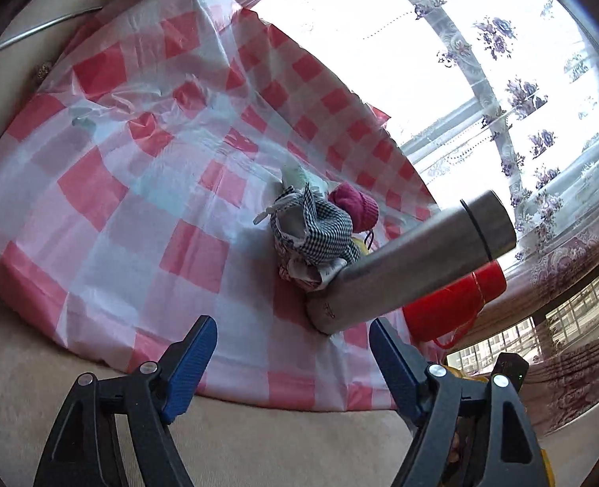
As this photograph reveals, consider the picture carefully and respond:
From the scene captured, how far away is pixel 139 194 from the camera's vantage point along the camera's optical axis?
180 millimetres

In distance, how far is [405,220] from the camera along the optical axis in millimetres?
662

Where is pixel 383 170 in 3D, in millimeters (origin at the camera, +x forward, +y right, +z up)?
(638, 235, 207)

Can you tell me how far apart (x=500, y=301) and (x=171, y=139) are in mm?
1569

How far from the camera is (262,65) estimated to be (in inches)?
16.34

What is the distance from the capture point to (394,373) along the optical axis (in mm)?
77

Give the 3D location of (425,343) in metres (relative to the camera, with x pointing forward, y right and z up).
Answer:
(0.472, 0.289, -0.225)

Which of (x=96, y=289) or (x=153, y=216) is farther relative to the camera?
(x=153, y=216)

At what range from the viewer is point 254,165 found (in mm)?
337

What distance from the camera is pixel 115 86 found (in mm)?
162

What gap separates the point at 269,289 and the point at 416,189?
0.64 meters

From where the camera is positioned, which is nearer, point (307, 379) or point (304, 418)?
point (304, 418)

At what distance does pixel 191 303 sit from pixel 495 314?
1597mm

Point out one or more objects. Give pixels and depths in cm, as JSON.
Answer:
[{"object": "checked cloth", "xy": [316, 230], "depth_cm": 21.2}, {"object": "magenta roll", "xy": [355, 206], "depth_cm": 33.1}]

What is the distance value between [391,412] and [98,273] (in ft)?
1.24

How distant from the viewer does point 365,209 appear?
0.34 m

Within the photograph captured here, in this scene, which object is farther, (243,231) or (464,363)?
(464,363)

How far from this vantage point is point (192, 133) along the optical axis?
27.3 cm
